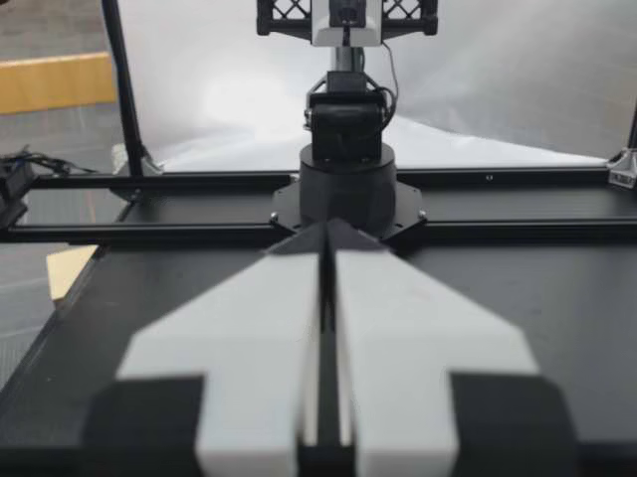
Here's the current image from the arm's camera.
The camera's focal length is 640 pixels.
Operator: Measured from the camera, is point column 157, row 266 farther than point column 610, row 108?
Robot: no
Operator: Depth-wise, point column 483, row 229 or point column 69, row 333: which comes first? Tell me briefly.
Robot: It looks like point column 69, row 333 is nearer.
Operator: By how much does the camera's distance to point column 613, row 56 exceed its distance to point column 125, row 252? Tell me briefly.
Robot: About 9.7 inches further away.
Operator: what is distance between point column 148, row 70 and point column 613, row 56
Tell me briefly.
Robot: That's roughly 29.0 inches.
